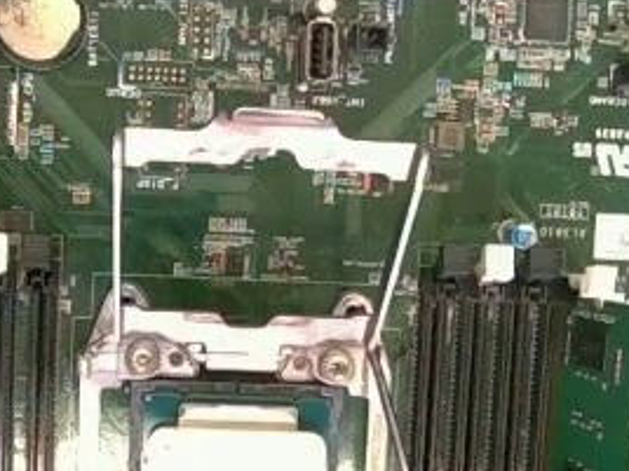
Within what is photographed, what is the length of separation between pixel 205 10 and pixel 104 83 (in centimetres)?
3.0

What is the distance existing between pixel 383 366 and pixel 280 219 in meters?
0.044

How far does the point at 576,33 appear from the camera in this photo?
237 mm

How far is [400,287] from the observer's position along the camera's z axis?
23.2 centimetres

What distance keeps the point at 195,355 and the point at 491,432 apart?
0.077 m

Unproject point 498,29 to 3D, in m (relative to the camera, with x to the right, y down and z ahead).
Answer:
(0.044, -0.050, 0.234)

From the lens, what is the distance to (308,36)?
21.2 cm

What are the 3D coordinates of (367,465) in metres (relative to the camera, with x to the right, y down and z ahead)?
(0.013, 0.057, 0.230)

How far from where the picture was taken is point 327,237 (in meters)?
0.228

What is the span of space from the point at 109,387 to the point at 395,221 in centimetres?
8.0

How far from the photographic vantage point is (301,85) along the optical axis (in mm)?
225

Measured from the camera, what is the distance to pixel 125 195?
216mm

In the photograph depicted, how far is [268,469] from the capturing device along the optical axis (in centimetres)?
21.9

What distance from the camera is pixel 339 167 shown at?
0.727ft

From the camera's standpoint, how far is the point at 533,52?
23.5cm

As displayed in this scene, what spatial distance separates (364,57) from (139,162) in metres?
0.060

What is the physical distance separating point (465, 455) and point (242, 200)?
8.4 cm

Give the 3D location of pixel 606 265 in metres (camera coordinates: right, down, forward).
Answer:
(0.072, 0.008, 0.240)
